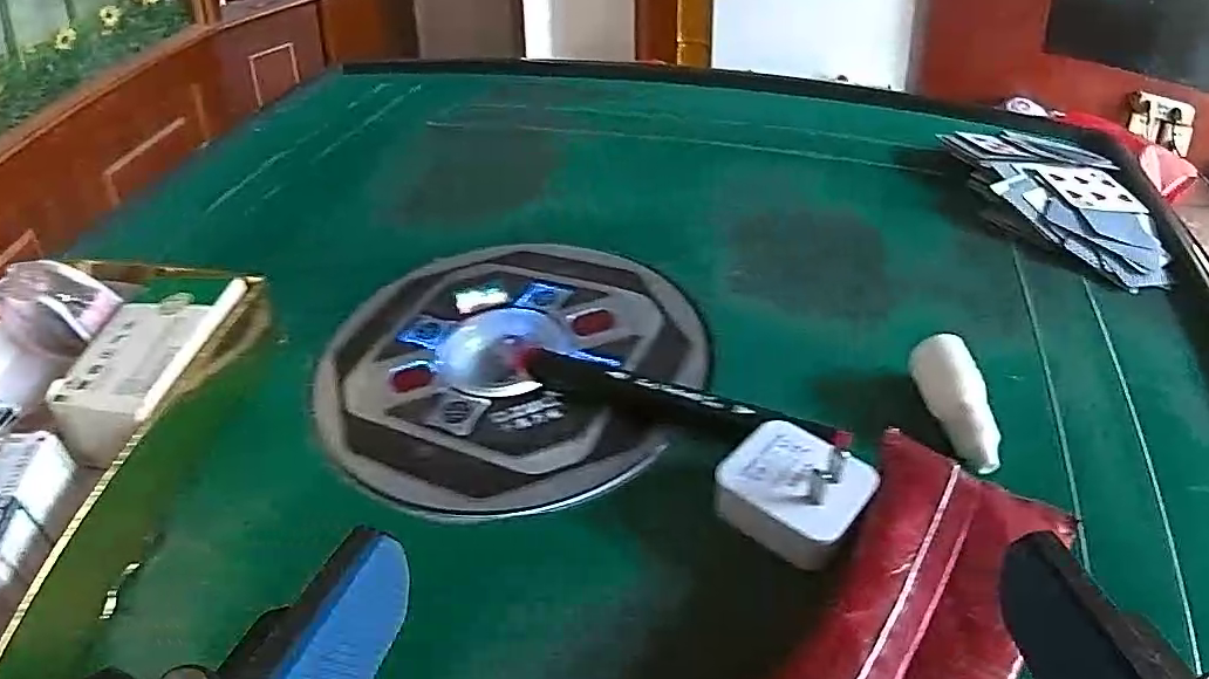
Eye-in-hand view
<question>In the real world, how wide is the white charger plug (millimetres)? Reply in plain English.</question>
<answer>Approximately 51mm.</answer>
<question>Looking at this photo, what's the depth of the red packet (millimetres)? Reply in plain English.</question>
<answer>I'd say 186mm.</answer>
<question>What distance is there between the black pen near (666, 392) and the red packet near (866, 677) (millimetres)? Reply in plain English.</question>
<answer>Approximately 146mm.</answer>
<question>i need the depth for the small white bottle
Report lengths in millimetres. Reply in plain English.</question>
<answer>Looks like 285mm.</answer>
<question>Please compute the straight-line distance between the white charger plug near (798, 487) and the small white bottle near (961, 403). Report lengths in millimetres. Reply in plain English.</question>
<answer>Looks like 88mm.</answer>
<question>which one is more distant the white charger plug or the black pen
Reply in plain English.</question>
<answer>My answer is the black pen.</answer>
